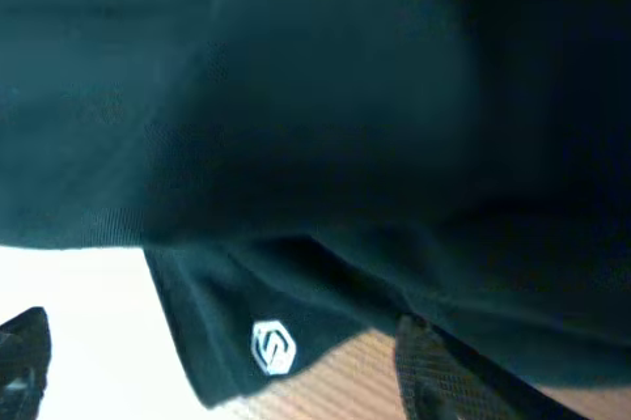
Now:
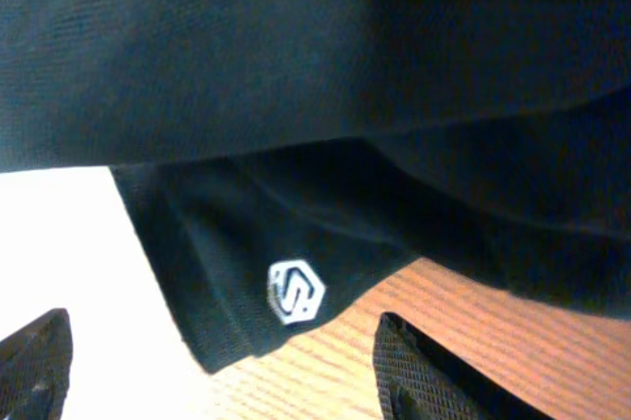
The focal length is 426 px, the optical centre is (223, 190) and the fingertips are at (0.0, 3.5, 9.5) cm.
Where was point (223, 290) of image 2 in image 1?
[218, 340]
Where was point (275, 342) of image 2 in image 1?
[256, 385]
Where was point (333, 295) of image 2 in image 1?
[303, 351]
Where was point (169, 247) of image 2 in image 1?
[181, 308]
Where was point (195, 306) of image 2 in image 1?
[196, 351]
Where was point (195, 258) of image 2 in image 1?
[195, 312]
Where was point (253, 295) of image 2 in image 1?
[240, 345]
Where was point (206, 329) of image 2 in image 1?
[203, 369]
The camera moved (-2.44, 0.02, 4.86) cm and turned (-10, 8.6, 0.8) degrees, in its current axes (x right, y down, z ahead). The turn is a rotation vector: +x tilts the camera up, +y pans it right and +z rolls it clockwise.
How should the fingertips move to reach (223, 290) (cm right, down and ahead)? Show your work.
Match in image 1: (218, 340)
Lens distortion: small
Without the rotation = (218, 340) rotated by (10, -8.6, -0.8) degrees = (156, 262)
Shift in x = 156 - 223 = -67 px
Pixels from centre = 156 - 223 = -67 px
Depth = (focal length * move right - pixels from centre * move ahead) / shift = (426 * (-2.44) - (-67) * 4.86) / (-67) = (-1039.44 - (-325.62)) / (-67) = -713.82 / (-67) = 10.7 cm
Right of the camera = (x - centre x) * depth / focal length = (223 - 223) * 10.7 / 426 = 0.0 cm
Down from the camera = (y - centre y) * depth / focal length = (290 - 190) * 10.7 / 426 = 2.5 cm
From the fingertips = (right, down, depth) - fingertips = (0.0, 2.5, 10.7) - (0.0, 3.5, 9.5) = (0.0, -1.0, 1.2) cm
Between the fingers? no
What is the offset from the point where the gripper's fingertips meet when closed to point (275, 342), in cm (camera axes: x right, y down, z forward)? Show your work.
Match in image 1: (256, 385)
Lens distortion: small
Without the rotation = (256, 385) rotated by (10, -8.6, -0.8) degrees = (194, 301)
Shift in x = 194 - 275 = -81 px
Pixels from centre = 194 - 223 = -29 px
Depth = (focal length * move right - pixels from centre * move ahead) / shift = (426 * (-2.44) - (-29) * 4.86) / (-81) = (-1039.44 - (-140.94)) / (-81) = -898.5 / (-81) = 11.1 cm
Right of the camera = (x - centre x) * depth / focal length = (275 - 223) * 11.1 / 426 = 1.4 cm
Down from the camera = (y - centre y) * depth / focal length = (342 - 190) * 11.1 / 426 = 4.0 cm
From the fingertips = (right, down, depth) - fingertips = (1.4, 4.0, 11.1) - (0.0, 3.5, 9.5) = (1.4, 0.5, 1.6) cm
Between the fingers? maybe
